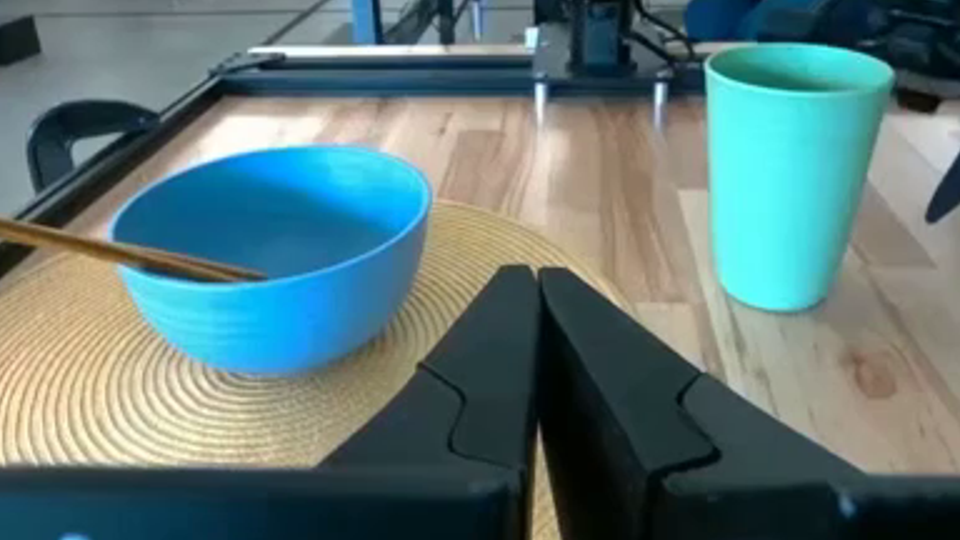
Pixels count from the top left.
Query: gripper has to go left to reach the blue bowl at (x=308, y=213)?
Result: yes
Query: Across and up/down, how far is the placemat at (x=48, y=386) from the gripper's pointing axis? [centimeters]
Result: The gripper should go 21.8 centimeters left and 17.7 centimeters down.
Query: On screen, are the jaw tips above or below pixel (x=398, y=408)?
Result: In the camera image, the jaw tips are above pixel (x=398, y=408).
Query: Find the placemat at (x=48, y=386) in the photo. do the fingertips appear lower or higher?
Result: The fingertips are higher in the photo.
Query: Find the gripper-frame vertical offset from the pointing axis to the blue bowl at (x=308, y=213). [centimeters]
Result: Move the gripper 12.9 centimeters down.
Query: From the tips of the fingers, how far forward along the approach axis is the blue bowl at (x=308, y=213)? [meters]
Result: Close to 0.339 meters.
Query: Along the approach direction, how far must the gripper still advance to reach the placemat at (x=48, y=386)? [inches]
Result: 9.3 inches or so.
